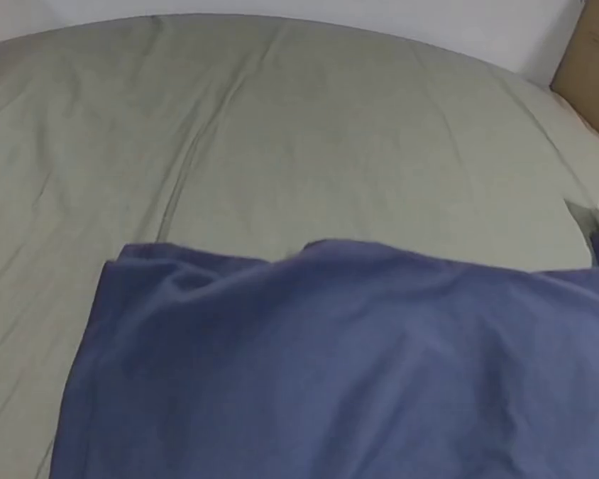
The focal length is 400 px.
> distance from camera to pixel <50, 318>? Report lengths in millimetres.
213 millimeters
> does the camera sit more than 300 millimeters from pixel <345, 100>
Answer yes or no.
Yes
> Which of pixel <524, 238> or pixel <576, 418> is the shorter distance from the camera?
Pixel <576, 418>
> Who's closer to the camera, pixel <590, 260> or pixel <548, 196>?
Pixel <590, 260>
> Depth to pixel <367, 206>, please. Report lengths in millimetres.
343 millimeters
> Let me check the distance from pixel <50, 318> to pixel <590, 260>. Report lengths in millimetres.
497 millimeters
